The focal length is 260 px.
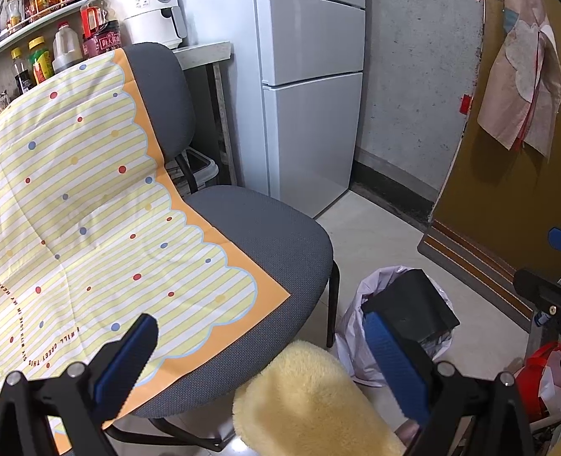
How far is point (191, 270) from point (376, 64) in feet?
3.402

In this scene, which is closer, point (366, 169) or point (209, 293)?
point (209, 293)

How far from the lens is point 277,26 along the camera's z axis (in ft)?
1.559

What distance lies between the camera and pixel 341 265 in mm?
950

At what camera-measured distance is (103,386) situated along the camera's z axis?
53mm

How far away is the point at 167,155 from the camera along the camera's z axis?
0.477 m

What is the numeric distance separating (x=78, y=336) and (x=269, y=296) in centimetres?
30.6

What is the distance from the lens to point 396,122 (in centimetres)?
96.0

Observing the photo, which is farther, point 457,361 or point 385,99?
point 385,99

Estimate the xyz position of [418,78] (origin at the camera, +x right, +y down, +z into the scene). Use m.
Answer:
(0.546, -0.588, 0.772)

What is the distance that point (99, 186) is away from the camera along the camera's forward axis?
1.269 ft

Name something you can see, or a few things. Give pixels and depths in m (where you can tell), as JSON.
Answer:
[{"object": "grey chair seat", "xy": [261, 230], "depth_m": 0.428}, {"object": "red bag", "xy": [544, 376]}, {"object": "yellow striped cloth", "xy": [66, 213], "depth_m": 0.351}]

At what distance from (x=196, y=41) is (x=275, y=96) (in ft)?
1.257

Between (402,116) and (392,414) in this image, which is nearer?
(392,414)

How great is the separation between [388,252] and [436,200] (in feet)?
1.146

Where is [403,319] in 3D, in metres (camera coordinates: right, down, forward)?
(0.262, 0.186, 0.469)

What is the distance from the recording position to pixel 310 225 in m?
0.433

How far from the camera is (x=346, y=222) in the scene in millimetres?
1116
